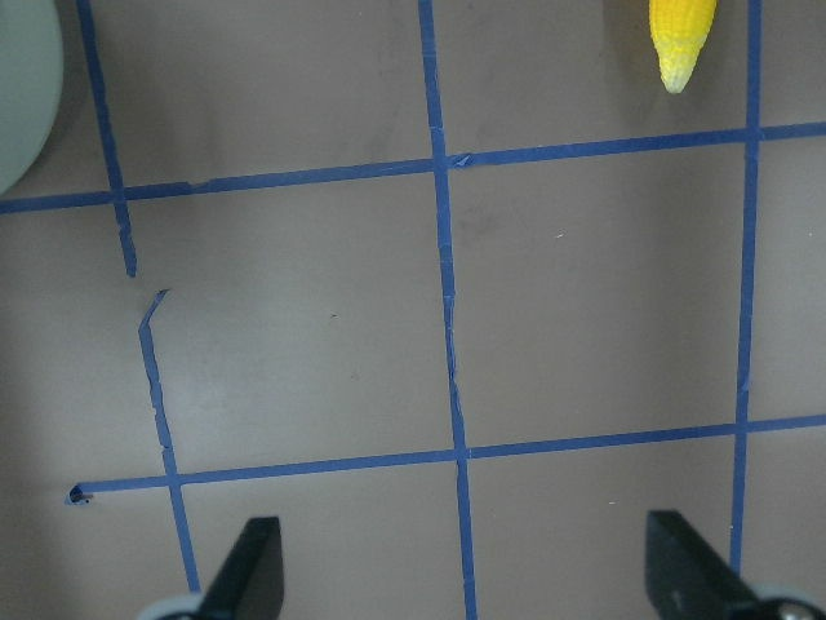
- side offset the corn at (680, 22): right: 162 millimeters
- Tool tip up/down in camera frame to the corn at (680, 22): up
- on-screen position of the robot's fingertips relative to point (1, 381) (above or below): below
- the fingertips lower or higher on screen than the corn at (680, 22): lower
